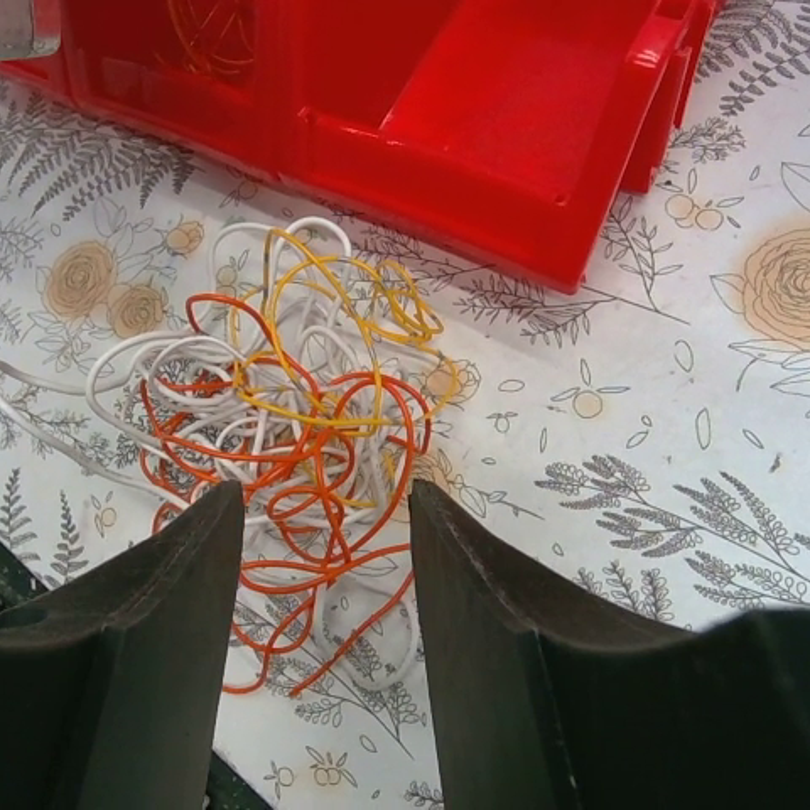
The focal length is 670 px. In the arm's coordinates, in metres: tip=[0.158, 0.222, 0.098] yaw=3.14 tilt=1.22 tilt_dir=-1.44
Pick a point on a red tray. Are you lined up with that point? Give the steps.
Red tray: pixel (483, 127)
Going straight down, the gripper lands at: (413, 544)
Gap right in the picture ~ 0.036 m
Gap up in the picture ~ 0.159 m
Picture right, in the arm's axes = (cos(yaw), sin(yaw)) = (cos(3.14), sin(3.14)) = (-1.000, 0.002)
Picture up, in the arm's axes = (-sin(yaw), cos(yaw)) = (-0.002, -1.000)
Move = gap right * picture right + gap up * picture up = 0.036 * (-1.000, 0.002) + 0.159 * (-0.002, -1.000) = (-0.036, -0.159) m
Goal = tip + move = (0.158, 0.222) + (-0.036, -0.159) = (0.122, 0.063) m
Distance to move = sqrt((-0.036)**2 + (-0.159)**2) = 0.163 m
Lined up (within 0.02 m)? 0.163 >= 0.02, so no
